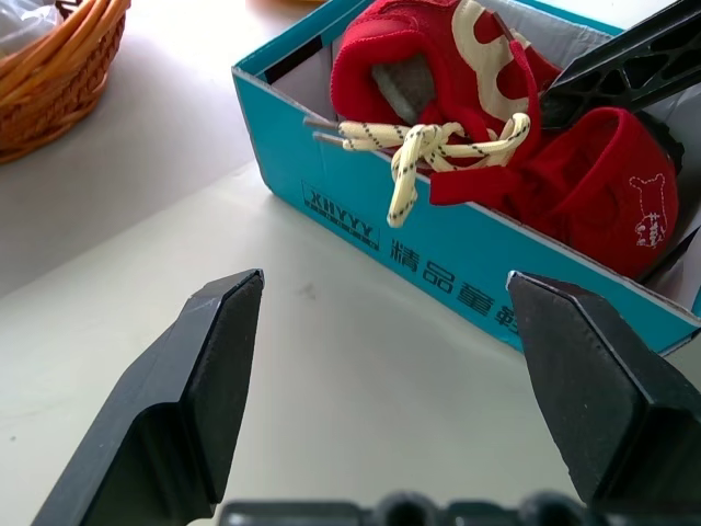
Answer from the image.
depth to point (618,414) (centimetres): 6
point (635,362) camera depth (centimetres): 6
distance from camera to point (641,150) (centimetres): 17
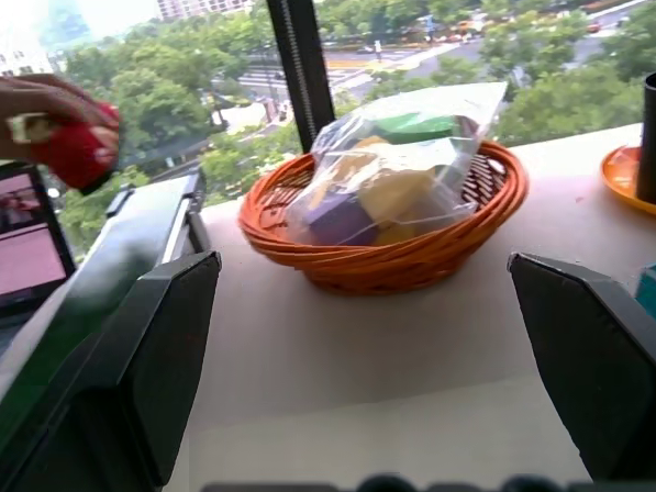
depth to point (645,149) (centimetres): 38
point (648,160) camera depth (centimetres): 38
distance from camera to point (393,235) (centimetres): 36
